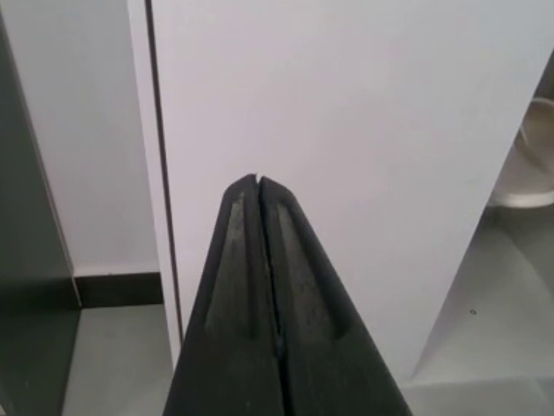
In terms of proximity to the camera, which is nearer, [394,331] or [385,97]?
[385,97]

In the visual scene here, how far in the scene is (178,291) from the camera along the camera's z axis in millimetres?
472

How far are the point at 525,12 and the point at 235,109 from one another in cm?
19.8

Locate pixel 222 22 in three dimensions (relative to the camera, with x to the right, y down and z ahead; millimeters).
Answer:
(-36, -117, 303)

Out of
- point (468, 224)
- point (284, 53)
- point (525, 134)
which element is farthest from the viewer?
point (525, 134)

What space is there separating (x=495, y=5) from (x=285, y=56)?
13.7cm

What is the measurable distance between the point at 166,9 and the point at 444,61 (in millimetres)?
190

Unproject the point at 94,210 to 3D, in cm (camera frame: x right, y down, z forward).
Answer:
(-27.8, 0.5, 69.8)

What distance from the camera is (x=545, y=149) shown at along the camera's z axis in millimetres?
559

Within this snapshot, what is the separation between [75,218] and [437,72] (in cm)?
55.7

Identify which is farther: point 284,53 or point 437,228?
point 437,228

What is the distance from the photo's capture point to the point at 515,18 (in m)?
0.33

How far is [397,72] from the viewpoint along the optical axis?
343 mm

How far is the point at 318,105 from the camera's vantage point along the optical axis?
34.9 centimetres

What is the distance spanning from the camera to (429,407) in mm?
666

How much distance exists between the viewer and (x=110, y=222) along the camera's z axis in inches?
28.19

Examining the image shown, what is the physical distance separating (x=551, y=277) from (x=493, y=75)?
1.491 feet

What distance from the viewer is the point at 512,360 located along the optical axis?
2.053ft

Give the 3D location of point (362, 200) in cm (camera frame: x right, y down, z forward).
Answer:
(6.9, -0.6, 41.0)

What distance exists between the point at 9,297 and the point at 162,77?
347 mm

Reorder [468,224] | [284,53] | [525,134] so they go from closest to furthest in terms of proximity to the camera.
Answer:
[284,53], [468,224], [525,134]

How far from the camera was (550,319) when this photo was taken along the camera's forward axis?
673 millimetres
